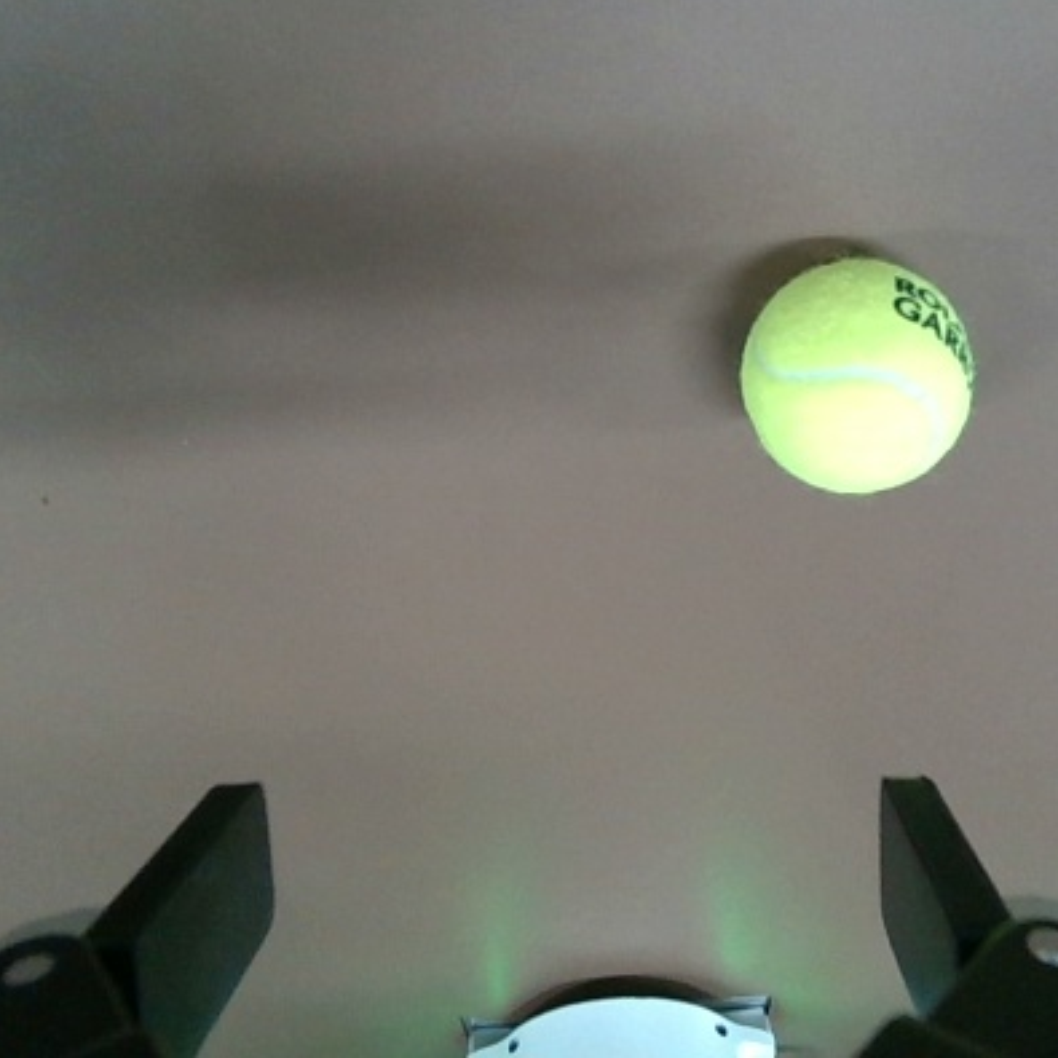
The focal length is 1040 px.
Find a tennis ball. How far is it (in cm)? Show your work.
Pixel: (861, 368)
Endpoints: (775, 459), (942, 292)
Apparent size = √((942 − 775)² + (459 − 292)²) = 236 px
Actual size ≈ 6.8 cm
Distance from the camera = focal length × actual size / apparent size = 1040 × 6.8 / 236 = 30.0 cm
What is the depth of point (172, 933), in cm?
11.8
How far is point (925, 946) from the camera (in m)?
0.124
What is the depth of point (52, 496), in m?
0.361
